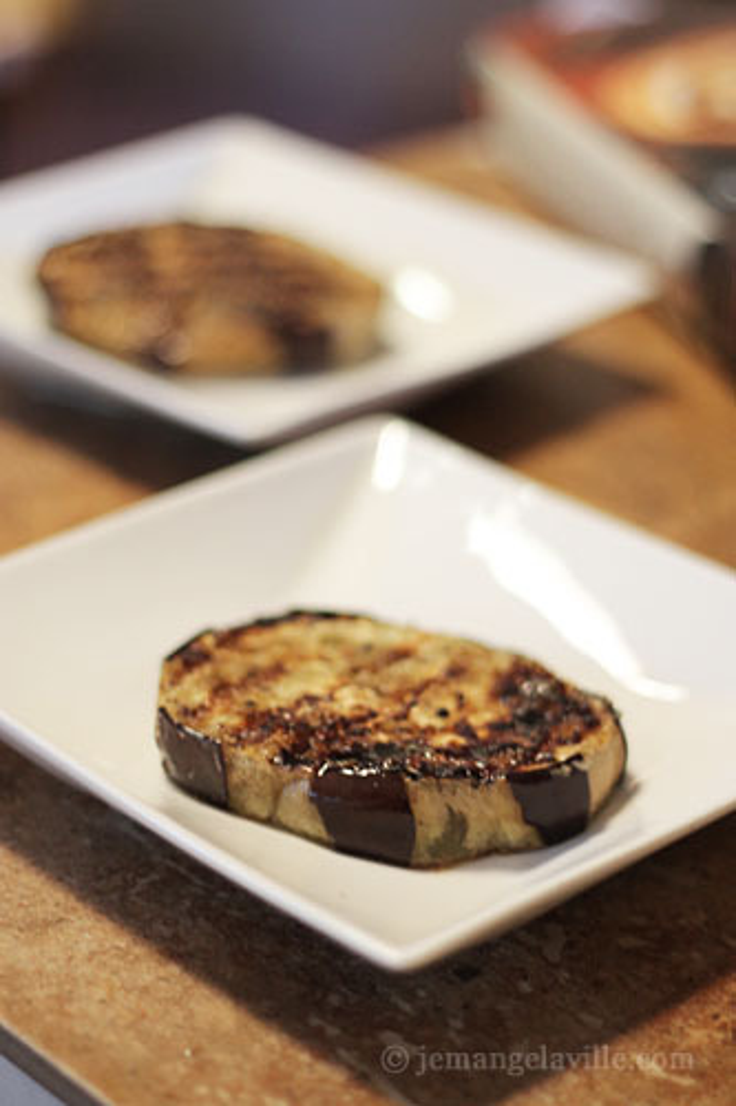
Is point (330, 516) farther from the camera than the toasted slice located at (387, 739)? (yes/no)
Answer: Yes.
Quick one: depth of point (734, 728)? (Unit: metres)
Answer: 0.617
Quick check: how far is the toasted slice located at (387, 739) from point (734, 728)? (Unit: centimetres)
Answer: 8.3
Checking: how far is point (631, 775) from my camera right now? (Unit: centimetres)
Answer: 60.2
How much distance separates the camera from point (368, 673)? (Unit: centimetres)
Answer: 61.9
